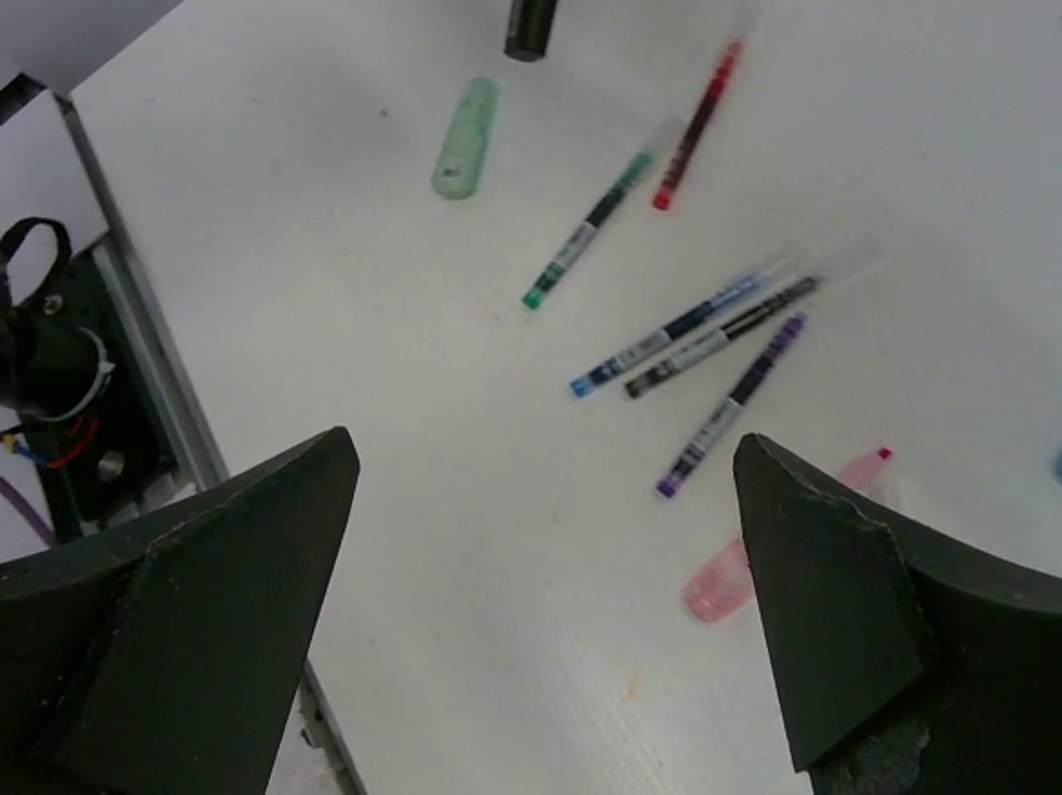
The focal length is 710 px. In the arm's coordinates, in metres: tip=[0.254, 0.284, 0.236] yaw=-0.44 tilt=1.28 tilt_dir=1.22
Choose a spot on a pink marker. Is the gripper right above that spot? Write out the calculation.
Pink marker: at (721, 587)
Spot straight below the gripper: (683, 564)
Error right in the image ≈ 0.018 m
Error up in the image ≈ -0.012 m
Image right, in the arm's axes = (cos(yaw), sin(yaw)) = (cos(-0.44), sin(-0.44)) = (0.905, -0.426)
Image up, in the arm's axes = (-sin(yaw), cos(yaw)) = (0.426, 0.905)
Move = error right × image right + error up × image up = 0.018 × (0.905, -0.426) + (-0.012) × (0.426, 0.905) = (0.011, -0.019) m
Target = tip + move = (0.254, 0.284) + (0.011, -0.019) = (0.265, 0.265) m
Length of the move = √(0.011² + (-0.019)²) = 0.022 m
Lined up (within 0.02 m)? 0.022 ≥ 0.02, so no
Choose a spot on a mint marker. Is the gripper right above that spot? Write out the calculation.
Mint marker: at (665, 137)
Spot straight below the gripper: (683, 564)
Error right in the image ≈ 0.002 m
Error up in the image ≈ 0.243 m
Image right, in the arm's axes = (cos(yaw), sin(yaw)) = (cos(-0.44), sin(-0.44)) = (0.905, -0.426)
Image up, in the arm's axes = (-sin(yaw), cos(yaw)) = (0.426, 0.905)
Move = error right × image right + error up × image up = 0.002 × (0.905, -0.426) + 0.243 × (0.426, 0.905) = (0.105, 0.219) m
Target = tip + move = (0.254, 0.284) + (0.105, 0.219) = (0.359, 0.503) m
Length of the move = √(0.105² + 0.219²) = 0.243 m
Lined up (within 0.02 m)? 0.243 ≥ 0.02, so no
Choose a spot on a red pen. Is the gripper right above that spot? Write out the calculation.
Red pen: at (745, 22)
Spot straight below the gripper: (683, 564)
Error right in the image ≈ 0.054 m
Error up in the image ≈ 0.315 m
Image right, in the arm's axes = (cos(yaw), sin(yaw)) = (cos(-0.44), sin(-0.44)) = (0.905, -0.426)
Image up, in the arm's axes = (-sin(yaw), cos(yaw)) = (0.426, 0.905)
Move = error right × image right + error up × image up = 0.054 × (0.905, -0.426) + 0.315 × (0.426, 0.905) = (0.183, 0.262) m
Target = tip + move = (0.254, 0.284) + (0.183, 0.262) = (0.437, 0.546) m
Length of the move = √(0.183² + 0.262²) = 0.320 m
Lined up (within 0.02 m)? 0.320 ≥ 0.02, so no
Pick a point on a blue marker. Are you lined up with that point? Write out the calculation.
Blue marker: at (752, 282)
Spot straight below the gripper: (683, 564)
Error right in the image ≈ 0.043 m
Error up in the image ≈ 0.141 m
Image right, in the arm's axes = (cos(yaw), sin(yaw)) = (cos(-0.44), sin(-0.44)) = (0.905, -0.426)
Image up, in the arm's axes = (-sin(yaw), cos(yaw)) = (0.426, 0.905)
Move = error right × image right + error up × image up = 0.043 × (0.905, -0.426) + 0.141 × (0.426, 0.905) = (0.099, 0.109) m
Target = tip + move = (0.254, 0.284) + (0.099, 0.109) = (0.353, 0.393) m
Length of the move = √(0.099² + 0.109²) = 0.147 m
Lined up (within 0.02 m)? 0.147 ≥ 0.02, so no
